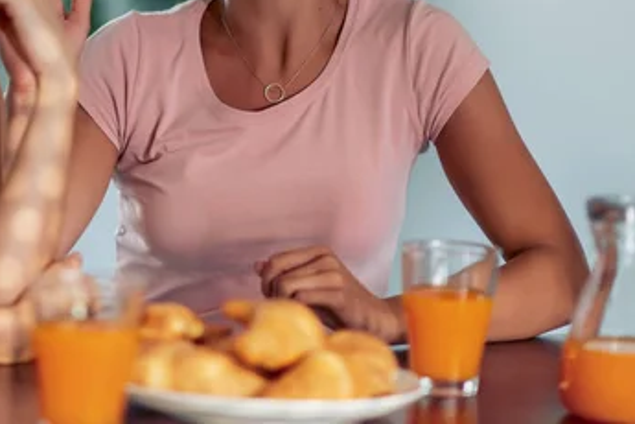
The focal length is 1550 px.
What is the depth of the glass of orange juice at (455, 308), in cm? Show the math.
Edge pixels: (449, 239), (449, 396)
Actual size ≈ 13.1 cm
Size in the image = 396 − 239 = 157 px
Distance from the camera = focal length × actual size / size in the image = 1550 × 13.1 / 157 = 129.3 cm
